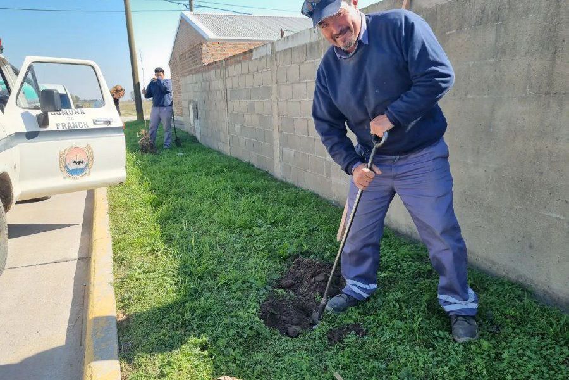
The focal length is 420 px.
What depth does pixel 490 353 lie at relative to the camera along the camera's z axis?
2.23m

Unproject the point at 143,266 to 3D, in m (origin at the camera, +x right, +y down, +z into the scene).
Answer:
(-1.23, 0.67, 3.65)

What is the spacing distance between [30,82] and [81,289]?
2.65 m

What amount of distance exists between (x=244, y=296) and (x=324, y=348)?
2.76 feet

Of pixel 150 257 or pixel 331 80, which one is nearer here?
pixel 331 80

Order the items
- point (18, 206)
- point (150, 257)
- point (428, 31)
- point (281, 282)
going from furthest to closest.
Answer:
point (18, 206) > point (150, 257) > point (281, 282) > point (428, 31)

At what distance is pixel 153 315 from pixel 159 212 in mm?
2184

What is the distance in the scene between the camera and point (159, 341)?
104 inches

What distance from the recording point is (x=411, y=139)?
239 cm

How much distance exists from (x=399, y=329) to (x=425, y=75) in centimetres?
148

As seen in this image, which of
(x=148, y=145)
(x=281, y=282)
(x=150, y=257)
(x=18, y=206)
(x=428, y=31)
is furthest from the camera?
(x=148, y=145)

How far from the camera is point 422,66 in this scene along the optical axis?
2.16m

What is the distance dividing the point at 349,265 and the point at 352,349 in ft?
2.14

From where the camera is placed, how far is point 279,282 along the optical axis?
3254 mm

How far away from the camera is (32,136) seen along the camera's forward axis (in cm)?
425

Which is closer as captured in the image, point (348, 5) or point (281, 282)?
point (348, 5)

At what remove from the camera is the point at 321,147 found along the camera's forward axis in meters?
5.09

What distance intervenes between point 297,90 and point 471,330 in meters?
3.80

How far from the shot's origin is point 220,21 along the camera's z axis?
1802 centimetres

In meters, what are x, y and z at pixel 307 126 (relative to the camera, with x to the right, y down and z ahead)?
(0.29, -0.81, 5.32)

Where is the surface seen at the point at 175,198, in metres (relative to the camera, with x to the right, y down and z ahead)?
(-1.45, 0.11, 5.55)

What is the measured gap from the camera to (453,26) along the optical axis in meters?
3.07
